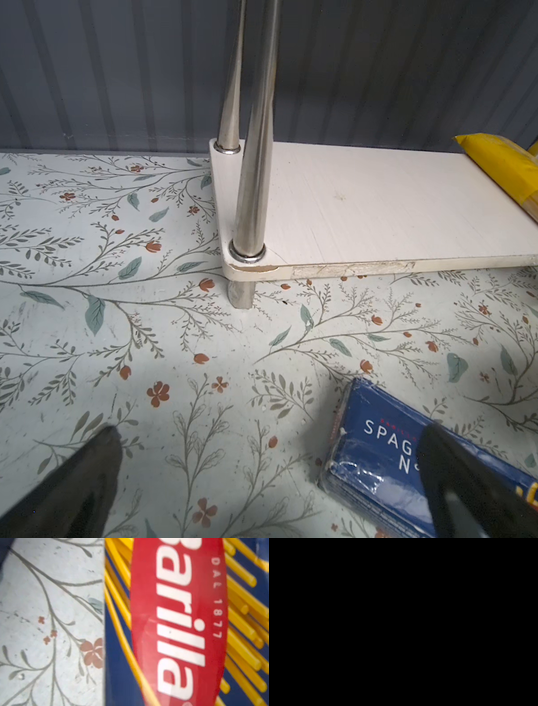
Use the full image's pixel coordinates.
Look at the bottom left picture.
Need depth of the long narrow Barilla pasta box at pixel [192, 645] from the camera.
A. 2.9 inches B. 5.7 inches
A
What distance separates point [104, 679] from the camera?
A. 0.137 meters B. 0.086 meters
B
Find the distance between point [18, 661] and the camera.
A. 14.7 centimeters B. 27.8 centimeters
A
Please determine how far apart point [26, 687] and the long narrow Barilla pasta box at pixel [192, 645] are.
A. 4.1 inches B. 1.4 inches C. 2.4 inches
A
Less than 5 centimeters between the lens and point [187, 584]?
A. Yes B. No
B
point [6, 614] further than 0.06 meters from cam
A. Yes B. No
A
